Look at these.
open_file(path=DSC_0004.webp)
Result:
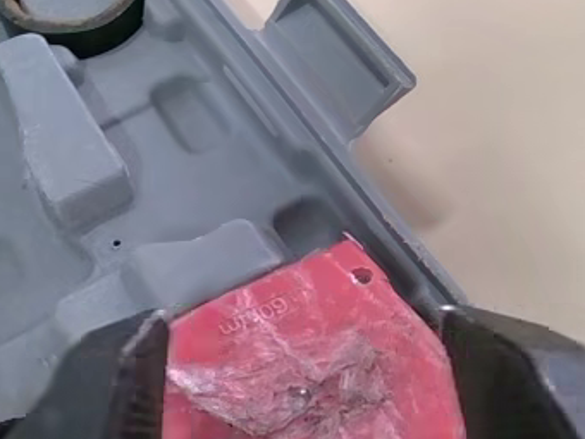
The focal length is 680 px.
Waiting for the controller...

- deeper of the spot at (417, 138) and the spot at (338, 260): The spot at (417, 138).
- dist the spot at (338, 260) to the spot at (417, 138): 50 millimeters.
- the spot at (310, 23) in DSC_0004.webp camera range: 163 millimeters.
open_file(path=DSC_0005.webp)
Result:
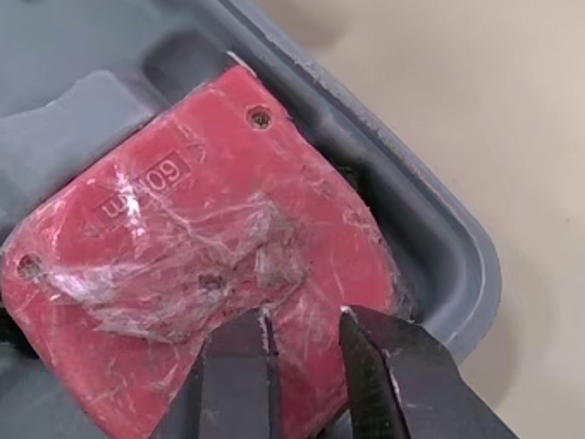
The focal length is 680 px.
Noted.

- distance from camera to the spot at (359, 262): 100 millimeters.
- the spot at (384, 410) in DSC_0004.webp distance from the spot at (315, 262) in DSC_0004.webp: 34 millimeters.
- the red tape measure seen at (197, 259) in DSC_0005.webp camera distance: 97 millimeters.
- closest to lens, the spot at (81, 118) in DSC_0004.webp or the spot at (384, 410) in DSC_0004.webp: The spot at (384, 410) in DSC_0004.webp.
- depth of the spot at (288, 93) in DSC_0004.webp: 159 millimeters.
